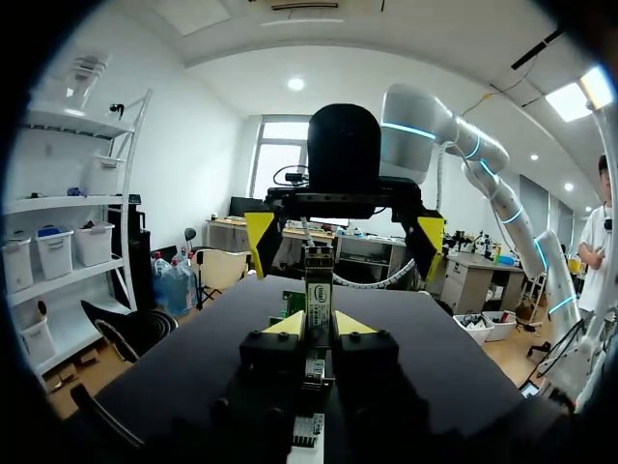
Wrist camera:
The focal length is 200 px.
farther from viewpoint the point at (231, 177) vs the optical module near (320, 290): the point at (231, 177)
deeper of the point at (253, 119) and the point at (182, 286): the point at (253, 119)
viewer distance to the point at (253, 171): 10.7 feet
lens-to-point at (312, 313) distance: 0.3 feet
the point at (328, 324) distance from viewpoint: 0.3 feet
